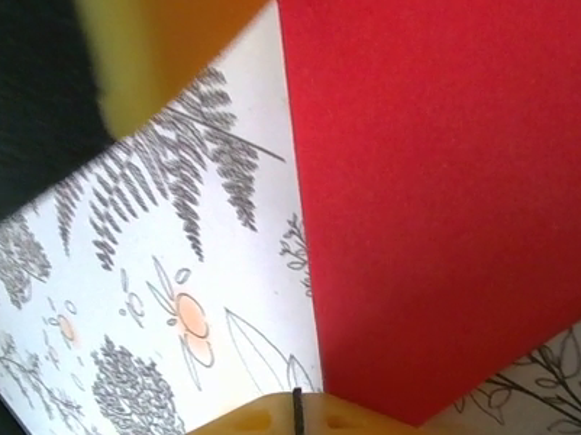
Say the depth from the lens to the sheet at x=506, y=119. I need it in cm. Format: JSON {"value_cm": 6.0}
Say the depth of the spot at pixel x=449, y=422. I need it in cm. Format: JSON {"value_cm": 8.0}
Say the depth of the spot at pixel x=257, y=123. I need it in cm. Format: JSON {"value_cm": 8.8}
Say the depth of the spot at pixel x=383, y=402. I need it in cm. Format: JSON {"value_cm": 8.7}
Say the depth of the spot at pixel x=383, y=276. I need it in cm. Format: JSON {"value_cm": 7.9}
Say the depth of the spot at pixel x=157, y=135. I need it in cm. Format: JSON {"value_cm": 10.9}
